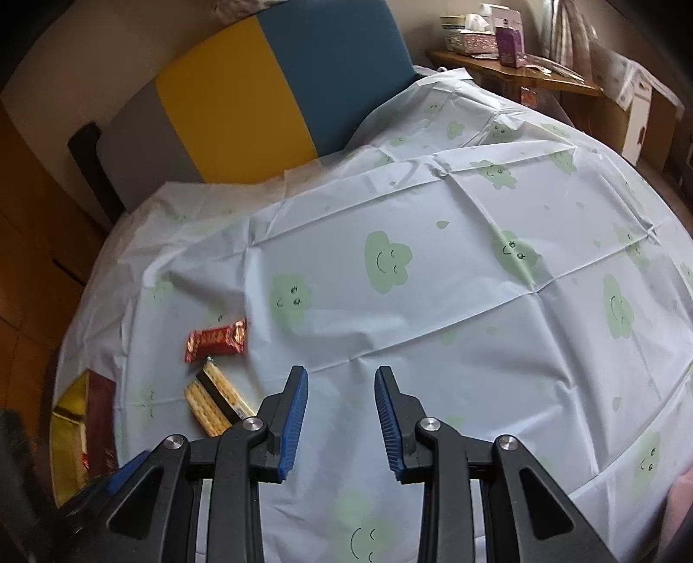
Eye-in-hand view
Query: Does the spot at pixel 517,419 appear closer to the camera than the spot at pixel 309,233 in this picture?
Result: yep
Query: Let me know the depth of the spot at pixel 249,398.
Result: around 20.9 centimetres
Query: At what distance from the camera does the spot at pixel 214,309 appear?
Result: around 27.3 centimetres
